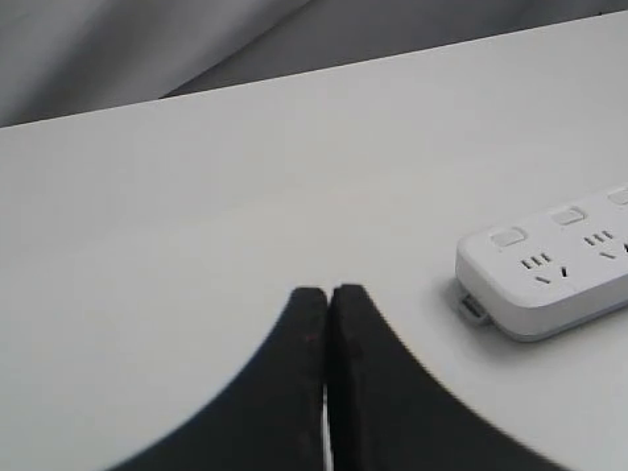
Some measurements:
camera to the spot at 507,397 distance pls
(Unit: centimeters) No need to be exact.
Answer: 33
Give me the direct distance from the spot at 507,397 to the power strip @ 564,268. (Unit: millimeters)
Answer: 77
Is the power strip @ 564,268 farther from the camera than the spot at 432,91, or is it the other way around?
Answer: spot at 432,91
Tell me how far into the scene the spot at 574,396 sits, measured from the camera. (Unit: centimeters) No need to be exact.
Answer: 32
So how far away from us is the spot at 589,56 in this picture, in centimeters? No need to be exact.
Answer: 64
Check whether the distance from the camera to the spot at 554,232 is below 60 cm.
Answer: Yes
